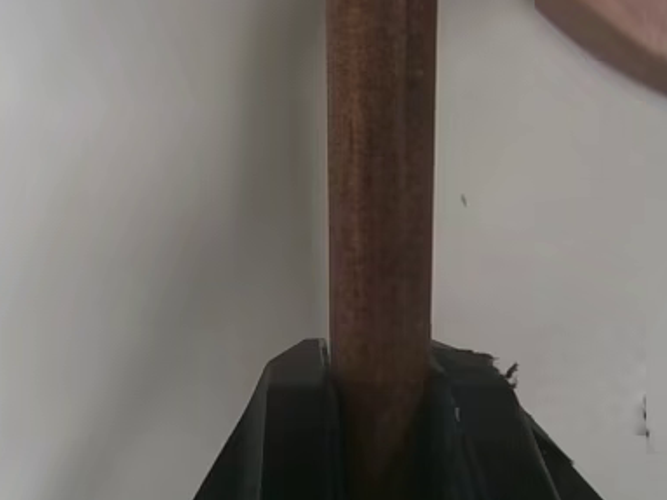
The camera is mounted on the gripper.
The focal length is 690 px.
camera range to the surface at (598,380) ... 12.6 cm.
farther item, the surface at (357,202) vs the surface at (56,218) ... The surface at (56,218).
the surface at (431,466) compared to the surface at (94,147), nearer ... The surface at (431,466).
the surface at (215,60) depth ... 12.9 cm.
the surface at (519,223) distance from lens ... 12.7 cm.
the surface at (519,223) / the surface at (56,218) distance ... 8.6 cm.
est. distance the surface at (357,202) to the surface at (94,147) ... 7.1 cm.
